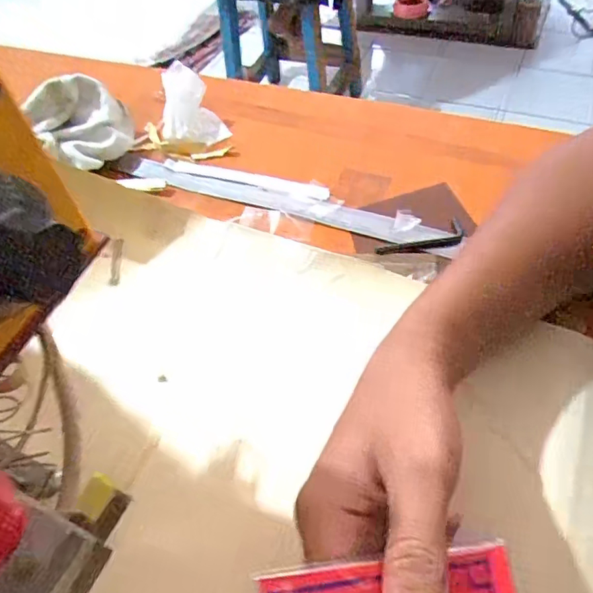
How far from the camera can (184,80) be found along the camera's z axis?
0.516 metres

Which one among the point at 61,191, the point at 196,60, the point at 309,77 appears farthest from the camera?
the point at 196,60

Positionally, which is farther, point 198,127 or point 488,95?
point 488,95

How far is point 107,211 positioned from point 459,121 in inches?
13.32

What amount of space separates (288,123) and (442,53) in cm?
208.6

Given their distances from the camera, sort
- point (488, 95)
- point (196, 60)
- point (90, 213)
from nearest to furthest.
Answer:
point (90, 213)
point (488, 95)
point (196, 60)

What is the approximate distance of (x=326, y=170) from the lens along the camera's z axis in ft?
1.577

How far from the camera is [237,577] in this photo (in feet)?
0.971

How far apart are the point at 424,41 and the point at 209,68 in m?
0.954

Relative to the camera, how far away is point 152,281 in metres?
0.414

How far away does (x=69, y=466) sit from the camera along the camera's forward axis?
0.261 m

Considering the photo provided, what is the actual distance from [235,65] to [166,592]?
5.741 ft

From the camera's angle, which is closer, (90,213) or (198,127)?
(90,213)

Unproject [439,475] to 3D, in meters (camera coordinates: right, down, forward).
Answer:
(0.058, 0.072, 0.214)

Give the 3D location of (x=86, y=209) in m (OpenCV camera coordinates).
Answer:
(-0.164, -0.068, 0.408)

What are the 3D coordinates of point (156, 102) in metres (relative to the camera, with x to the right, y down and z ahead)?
(-0.159, -0.220, 0.584)

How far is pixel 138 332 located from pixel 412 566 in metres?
0.265

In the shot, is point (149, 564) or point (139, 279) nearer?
point (149, 564)

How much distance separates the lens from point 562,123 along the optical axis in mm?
1974

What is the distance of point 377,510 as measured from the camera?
0.226 metres

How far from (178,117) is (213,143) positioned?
0.043m

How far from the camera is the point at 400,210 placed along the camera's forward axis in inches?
17.27

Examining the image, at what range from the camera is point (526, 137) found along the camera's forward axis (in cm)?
48.2
